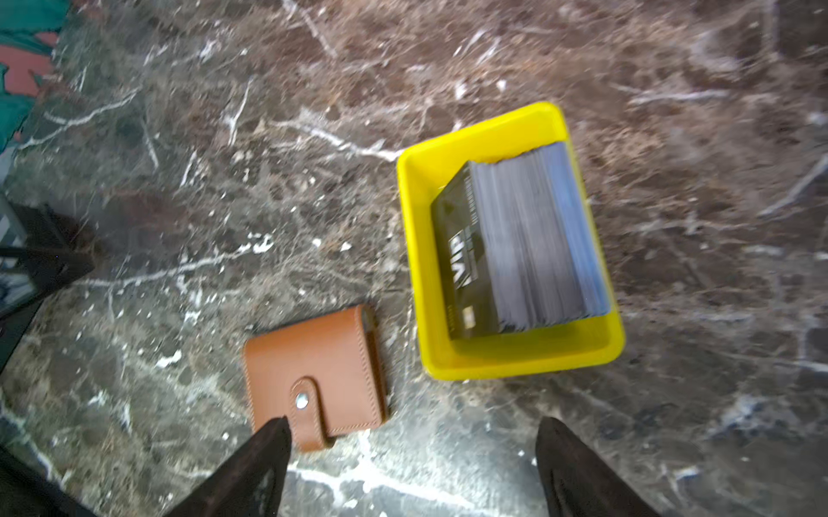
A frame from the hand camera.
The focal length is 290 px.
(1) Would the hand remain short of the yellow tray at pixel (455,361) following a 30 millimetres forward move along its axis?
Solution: yes
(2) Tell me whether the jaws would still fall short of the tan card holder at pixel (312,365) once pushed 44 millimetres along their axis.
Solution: yes
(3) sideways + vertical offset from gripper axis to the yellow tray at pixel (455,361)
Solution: 26 millimetres right and 27 millimetres down
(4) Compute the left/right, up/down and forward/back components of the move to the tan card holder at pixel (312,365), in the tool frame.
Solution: 68 millimetres left, 62 millimetres down and 93 millimetres forward
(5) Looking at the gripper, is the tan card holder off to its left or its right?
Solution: left
